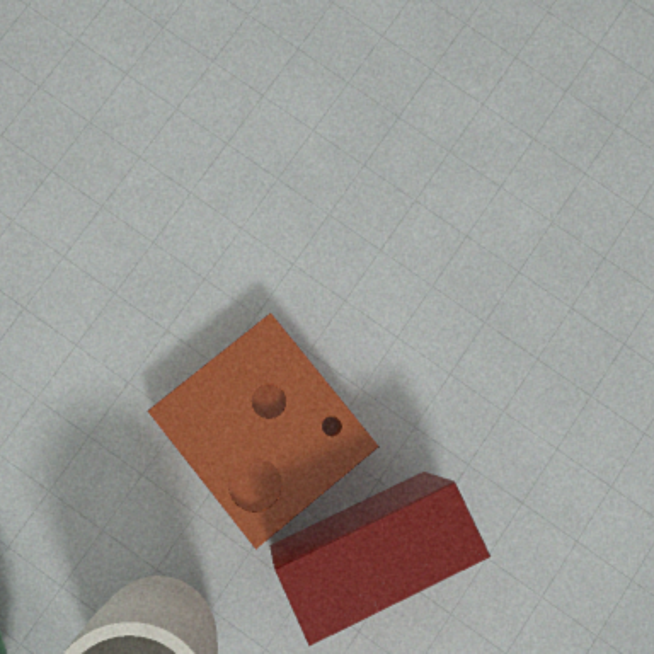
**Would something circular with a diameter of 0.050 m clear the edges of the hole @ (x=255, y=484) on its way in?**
No.

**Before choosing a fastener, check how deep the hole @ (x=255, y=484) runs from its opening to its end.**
Approx. 0.005 m.

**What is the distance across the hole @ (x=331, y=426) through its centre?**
Approx. 0.010 m.

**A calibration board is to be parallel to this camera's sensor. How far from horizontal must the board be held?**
Approx. 9 deg.

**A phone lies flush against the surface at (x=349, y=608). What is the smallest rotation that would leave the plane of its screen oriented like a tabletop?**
Approx. 0 deg.

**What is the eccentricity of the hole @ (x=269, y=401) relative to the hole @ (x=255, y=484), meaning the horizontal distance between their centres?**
Approx. 0.039 m.

